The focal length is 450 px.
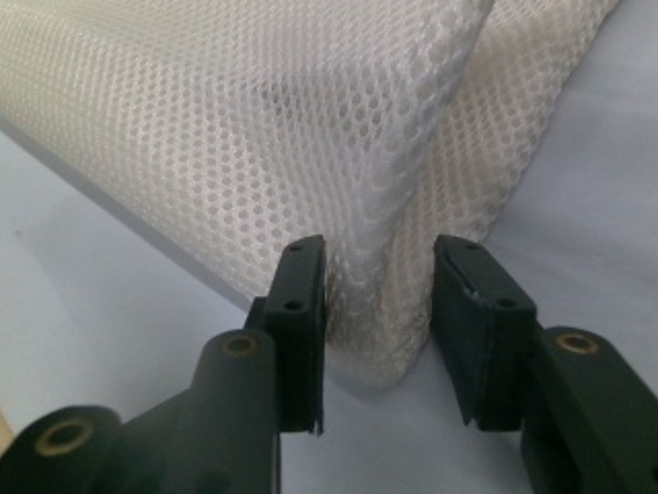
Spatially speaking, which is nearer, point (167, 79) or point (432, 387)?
point (432, 387)

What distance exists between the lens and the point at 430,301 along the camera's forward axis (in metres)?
0.103

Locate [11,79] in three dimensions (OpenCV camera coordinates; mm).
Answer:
(-156, -82, 222)

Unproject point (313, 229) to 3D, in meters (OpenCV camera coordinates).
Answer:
(-0.004, -0.005, 0.122)

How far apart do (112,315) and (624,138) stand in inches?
7.26

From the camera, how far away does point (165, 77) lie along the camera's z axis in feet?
0.600

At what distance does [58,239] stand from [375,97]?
0.490 ft

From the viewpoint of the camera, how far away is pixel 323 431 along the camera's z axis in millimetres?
124

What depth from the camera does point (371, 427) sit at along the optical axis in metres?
0.121

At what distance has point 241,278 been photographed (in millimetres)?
125

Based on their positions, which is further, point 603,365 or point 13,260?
point 13,260

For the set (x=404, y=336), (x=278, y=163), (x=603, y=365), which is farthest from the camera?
(x=278, y=163)

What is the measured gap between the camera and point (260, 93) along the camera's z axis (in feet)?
0.560

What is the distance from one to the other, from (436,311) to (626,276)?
6.0 centimetres

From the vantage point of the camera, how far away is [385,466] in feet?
0.378

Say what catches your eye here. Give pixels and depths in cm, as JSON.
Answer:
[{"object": "cloth", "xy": [245, 114], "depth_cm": 16.6}]

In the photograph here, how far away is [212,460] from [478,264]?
59 mm

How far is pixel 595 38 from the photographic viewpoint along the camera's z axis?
6.25 inches
